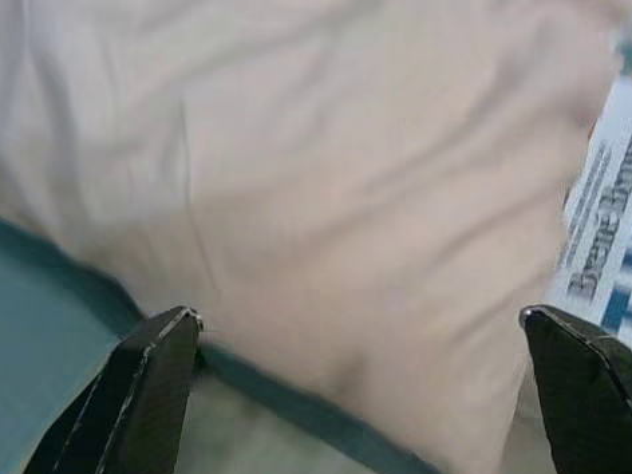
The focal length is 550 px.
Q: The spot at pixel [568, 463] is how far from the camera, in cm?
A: 8.8 centimetres
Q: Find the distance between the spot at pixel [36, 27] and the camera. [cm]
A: 25.6 centimetres
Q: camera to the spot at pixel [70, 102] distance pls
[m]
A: 0.248 metres
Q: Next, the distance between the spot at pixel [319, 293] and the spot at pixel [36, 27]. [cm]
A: 17.9 centimetres
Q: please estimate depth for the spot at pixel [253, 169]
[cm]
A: 22.6 centimetres
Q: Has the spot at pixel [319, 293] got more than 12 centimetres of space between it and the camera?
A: yep
